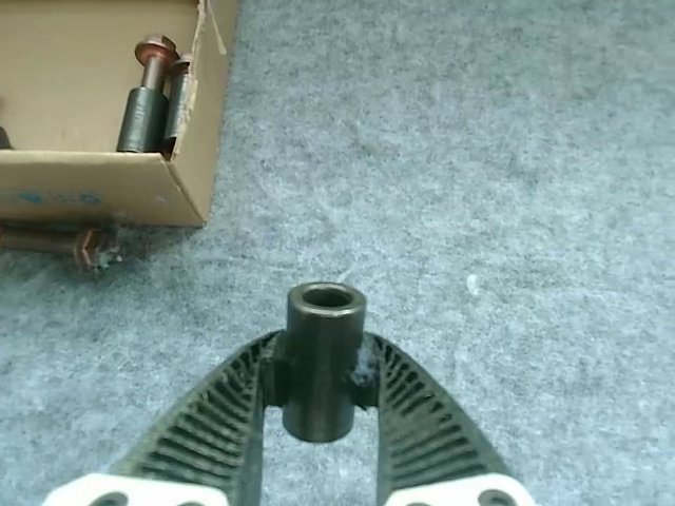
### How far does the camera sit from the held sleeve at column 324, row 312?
~10.4 cm

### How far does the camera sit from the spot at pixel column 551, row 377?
~18.8 cm

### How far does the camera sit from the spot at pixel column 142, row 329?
~19.4 cm

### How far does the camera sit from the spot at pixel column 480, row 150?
~22.7 cm

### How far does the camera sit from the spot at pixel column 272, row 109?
~23.6 cm

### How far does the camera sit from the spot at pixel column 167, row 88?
~22.9 cm

